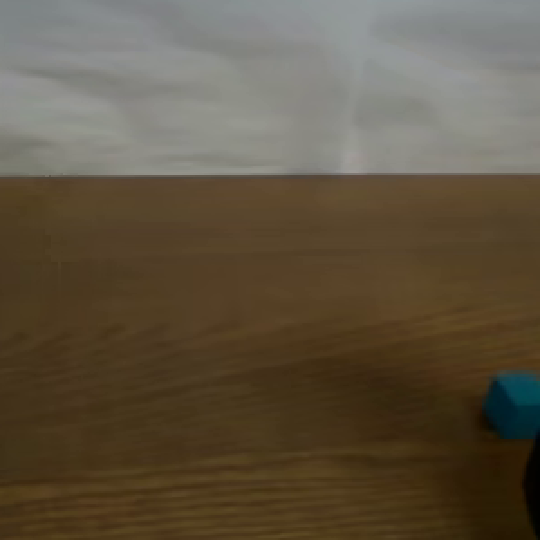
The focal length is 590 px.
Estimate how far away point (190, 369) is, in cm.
37.3
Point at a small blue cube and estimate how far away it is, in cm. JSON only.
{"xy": [517, 405], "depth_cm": 33.0}
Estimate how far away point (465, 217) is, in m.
0.604
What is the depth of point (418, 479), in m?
0.311
